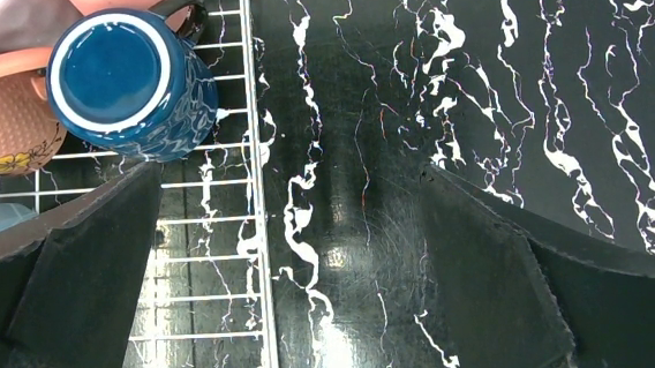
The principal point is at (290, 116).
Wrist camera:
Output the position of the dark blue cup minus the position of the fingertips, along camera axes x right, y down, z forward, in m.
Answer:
-0.089, -0.035, 0.107
